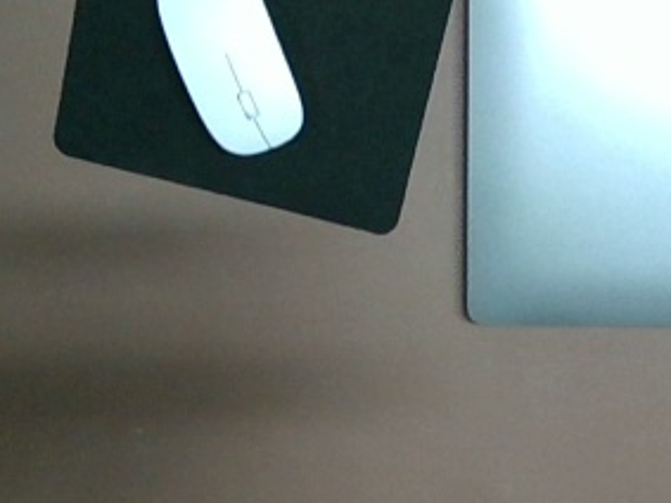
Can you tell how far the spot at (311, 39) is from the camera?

52.5 cm

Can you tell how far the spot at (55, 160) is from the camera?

55.8 cm

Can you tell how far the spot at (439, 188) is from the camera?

53.2 cm

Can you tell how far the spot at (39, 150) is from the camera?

55.9 cm

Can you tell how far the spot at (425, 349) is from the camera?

55.0 cm

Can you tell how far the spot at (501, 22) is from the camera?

50.4 cm

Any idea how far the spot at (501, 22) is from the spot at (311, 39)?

10.7 cm

